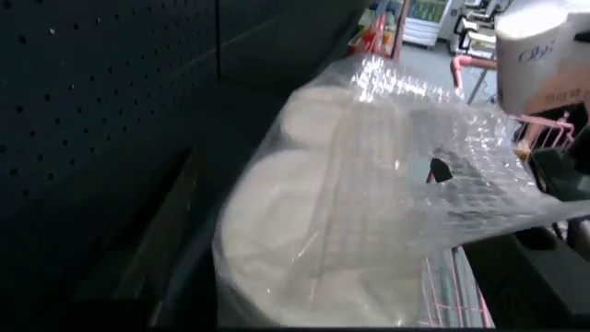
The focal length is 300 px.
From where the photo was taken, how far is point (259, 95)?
0.522 meters

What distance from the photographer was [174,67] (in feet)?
1.505

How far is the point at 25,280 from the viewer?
25.0 cm

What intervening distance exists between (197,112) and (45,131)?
0.641 feet

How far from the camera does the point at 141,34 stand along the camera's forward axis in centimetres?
38.5

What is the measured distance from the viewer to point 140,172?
35.4 centimetres

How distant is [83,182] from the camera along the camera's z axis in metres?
0.340

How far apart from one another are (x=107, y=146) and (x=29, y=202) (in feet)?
0.337

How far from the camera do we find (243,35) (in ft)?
2.079

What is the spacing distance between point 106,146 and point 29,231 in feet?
0.417

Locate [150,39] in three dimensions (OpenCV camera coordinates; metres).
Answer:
(-0.191, -0.176, 0.402)

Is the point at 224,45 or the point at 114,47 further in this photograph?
the point at 224,45

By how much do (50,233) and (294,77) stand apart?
455mm

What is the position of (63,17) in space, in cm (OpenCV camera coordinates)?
(-22.5, -14.9, 29.3)

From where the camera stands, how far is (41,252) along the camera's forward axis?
272mm

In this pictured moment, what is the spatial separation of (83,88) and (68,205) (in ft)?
0.420

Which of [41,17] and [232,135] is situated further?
[232,135]

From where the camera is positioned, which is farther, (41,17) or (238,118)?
(238,118)

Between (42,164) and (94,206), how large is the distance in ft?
0.211

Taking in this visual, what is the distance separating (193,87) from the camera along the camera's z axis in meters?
0.508

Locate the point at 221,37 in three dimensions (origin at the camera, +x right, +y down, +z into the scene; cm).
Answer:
(-13.3, -24.5, 55.5)

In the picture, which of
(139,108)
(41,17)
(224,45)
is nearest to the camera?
(41,17)

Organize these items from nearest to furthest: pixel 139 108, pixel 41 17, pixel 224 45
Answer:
pixel 41 17 → pixel 139 108 → pixel 224 45
